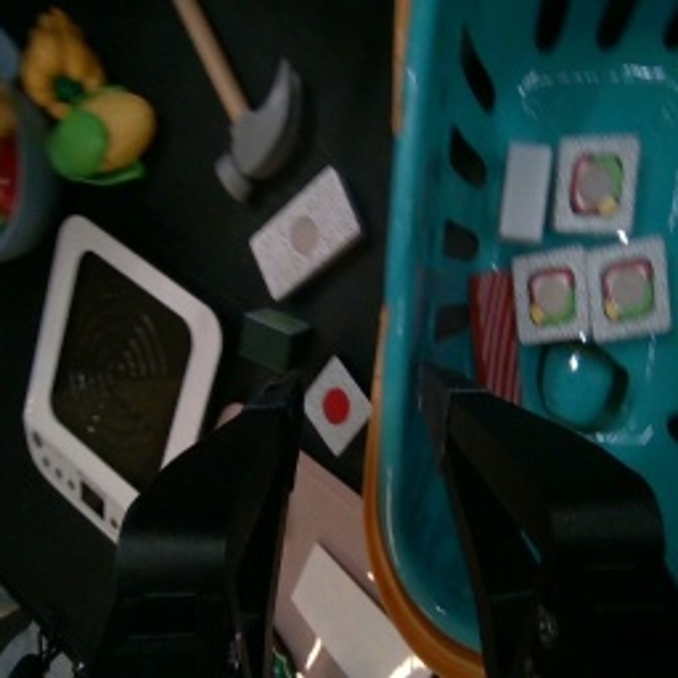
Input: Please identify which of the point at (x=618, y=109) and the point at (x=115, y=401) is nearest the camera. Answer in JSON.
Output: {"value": "point at (x=618, y=109)"}
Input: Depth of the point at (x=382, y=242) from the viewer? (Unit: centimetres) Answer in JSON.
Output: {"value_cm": 27.6}
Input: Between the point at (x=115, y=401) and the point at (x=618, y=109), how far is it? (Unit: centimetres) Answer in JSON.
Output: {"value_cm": 37.0}
